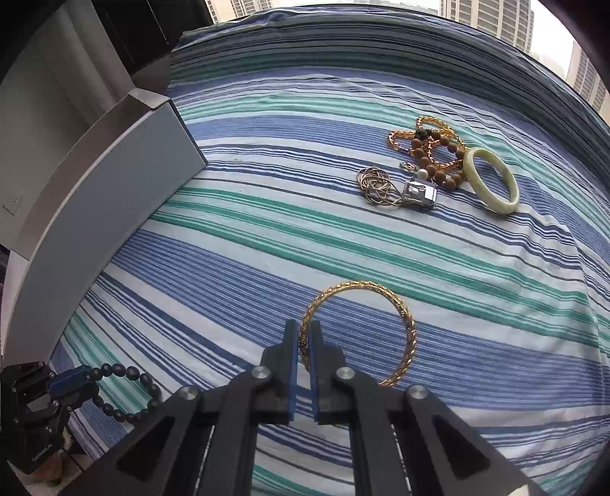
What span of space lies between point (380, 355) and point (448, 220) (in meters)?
0.128

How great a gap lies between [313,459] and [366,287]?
126mm

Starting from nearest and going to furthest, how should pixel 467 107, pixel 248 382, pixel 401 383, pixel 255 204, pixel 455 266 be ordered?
pixel 248 382, pixel 401 383, pixel 455 266, pixel 255 204, pixel 467 107

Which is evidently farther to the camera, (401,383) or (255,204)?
(255,204)

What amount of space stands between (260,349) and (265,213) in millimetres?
115

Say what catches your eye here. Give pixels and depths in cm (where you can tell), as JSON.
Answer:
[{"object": "square silver pendant", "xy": [417, 195], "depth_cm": 18.1}, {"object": "pale green jade bangle", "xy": [492, 179]}, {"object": "gold chain bangle", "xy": [396, 305]}, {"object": "thin gold chain", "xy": [375, 187]}, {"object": "striped bedspread", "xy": [266, 247], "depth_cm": 19.0}]

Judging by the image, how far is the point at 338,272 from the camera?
0.173 m

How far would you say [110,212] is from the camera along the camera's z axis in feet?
0.604

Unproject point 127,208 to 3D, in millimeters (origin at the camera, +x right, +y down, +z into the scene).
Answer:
(-191, -59, 199)

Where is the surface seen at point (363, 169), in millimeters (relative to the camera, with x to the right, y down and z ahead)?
(59, -91, 208)

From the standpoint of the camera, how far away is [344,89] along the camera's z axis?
0.916 feet

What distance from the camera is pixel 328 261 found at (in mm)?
177

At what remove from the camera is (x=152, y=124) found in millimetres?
162

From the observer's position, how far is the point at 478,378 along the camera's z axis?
0.121 meters

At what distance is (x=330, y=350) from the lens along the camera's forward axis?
103mm

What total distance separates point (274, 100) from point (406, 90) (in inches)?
8.14

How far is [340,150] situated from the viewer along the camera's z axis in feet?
0.733
